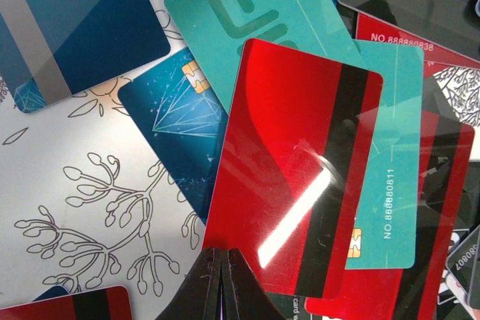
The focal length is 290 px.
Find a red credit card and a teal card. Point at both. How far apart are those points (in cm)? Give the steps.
Red credit card: pixel (305, 106), depth ~ 10.2 cm
Teal card: pixel (381, 249), depth ~ 10.9 cm
Difference in the image plane ~ 6.2 cm
Depth difference = 10.9 - 10.2 = 0.7 cm
Straight-line distance = sqrt(difference in the image plane**2 + depth difference**2) = sqrt(6.2**2 + 0.7**2) = 6.2 cm
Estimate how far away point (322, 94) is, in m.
0.102
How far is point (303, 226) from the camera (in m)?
0.103
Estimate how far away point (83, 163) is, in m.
0.096
